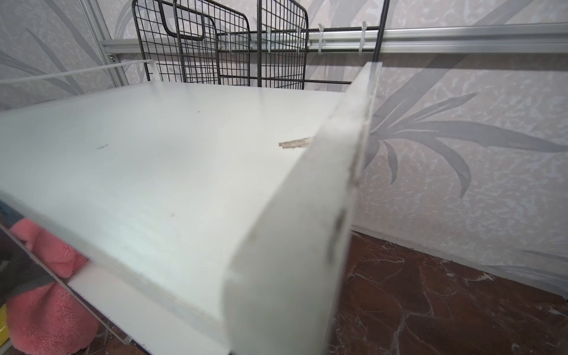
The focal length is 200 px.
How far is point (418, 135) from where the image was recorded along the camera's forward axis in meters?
0.385

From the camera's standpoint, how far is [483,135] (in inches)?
13.50

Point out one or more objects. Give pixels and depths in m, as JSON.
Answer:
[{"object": "small pale scrap", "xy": [294, 144], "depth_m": 0.092}]

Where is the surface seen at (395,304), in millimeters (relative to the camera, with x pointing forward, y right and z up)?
(370, 218, -218)

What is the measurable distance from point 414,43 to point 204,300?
401 mm

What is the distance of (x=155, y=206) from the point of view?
0.203ft

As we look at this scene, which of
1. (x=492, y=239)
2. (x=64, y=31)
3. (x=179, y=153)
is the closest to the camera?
(x=179, y=153)

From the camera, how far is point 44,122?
138mm

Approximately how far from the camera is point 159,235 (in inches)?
2.06

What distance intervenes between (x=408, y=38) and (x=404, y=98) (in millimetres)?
94

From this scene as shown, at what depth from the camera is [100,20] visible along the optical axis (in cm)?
57.1

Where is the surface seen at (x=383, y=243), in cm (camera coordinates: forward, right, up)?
(47.6, 25.1, -14.4)

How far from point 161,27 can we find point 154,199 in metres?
0.639

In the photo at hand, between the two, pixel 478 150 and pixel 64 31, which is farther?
pixel 64 31

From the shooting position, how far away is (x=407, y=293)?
384mm

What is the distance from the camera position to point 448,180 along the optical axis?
0.399 metres

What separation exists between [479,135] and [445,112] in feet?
0.218

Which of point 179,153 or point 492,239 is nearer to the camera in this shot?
point 179,153
